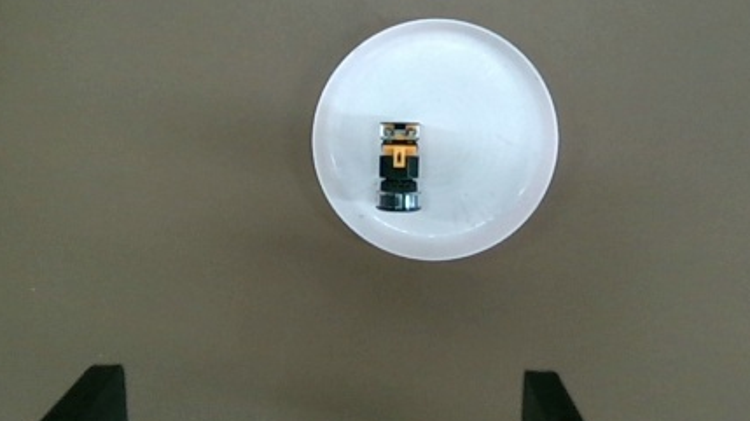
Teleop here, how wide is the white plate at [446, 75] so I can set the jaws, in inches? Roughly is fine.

Roughly 7 in.

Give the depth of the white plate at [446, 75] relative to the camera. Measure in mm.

Somewhere near 518 mm.

